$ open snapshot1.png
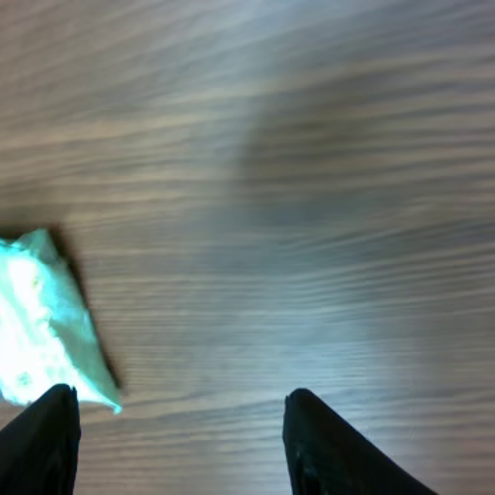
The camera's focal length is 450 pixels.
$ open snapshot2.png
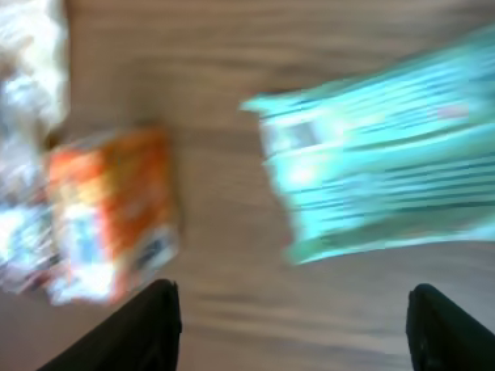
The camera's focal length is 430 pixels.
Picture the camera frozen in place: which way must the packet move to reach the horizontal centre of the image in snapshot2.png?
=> left
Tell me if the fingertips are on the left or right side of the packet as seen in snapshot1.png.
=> right
